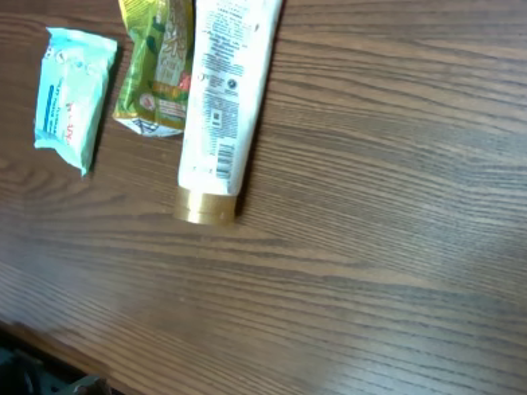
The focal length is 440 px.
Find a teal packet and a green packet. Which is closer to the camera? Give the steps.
Teal packet: at (81, 53), depth ≈ 41.0 cm
Green packet: at (144, 101), depth ≈ 34.8 cm
Compare the depths: 34.8 < 41.0
Answer: green packet
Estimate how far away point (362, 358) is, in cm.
33.9
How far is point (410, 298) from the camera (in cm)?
32.0
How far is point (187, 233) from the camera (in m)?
0.401
